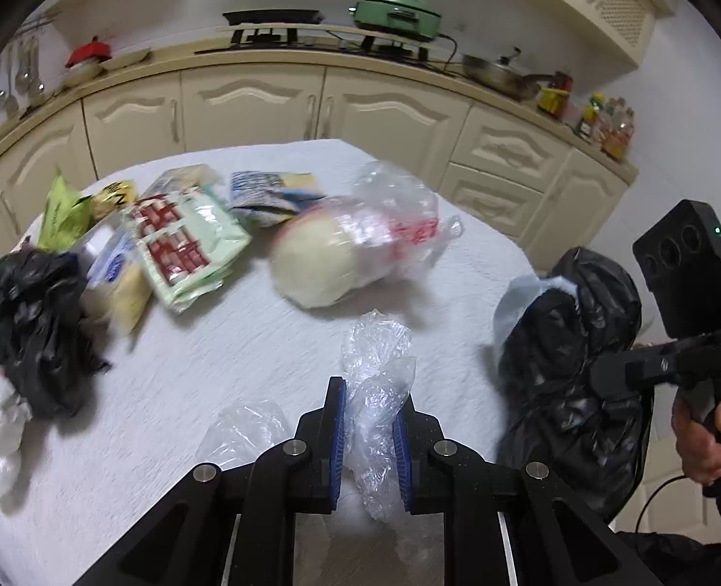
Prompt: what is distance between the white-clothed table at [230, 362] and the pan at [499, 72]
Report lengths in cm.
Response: 98.5 centimeters.

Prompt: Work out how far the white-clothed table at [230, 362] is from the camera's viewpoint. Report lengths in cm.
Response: 15.5 centimeters.

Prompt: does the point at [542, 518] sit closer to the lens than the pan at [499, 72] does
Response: Yes.

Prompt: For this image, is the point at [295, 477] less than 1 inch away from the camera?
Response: No.

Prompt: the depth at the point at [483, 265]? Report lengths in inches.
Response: 9.1 inches.

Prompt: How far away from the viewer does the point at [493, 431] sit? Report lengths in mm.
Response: 149 millimeters.

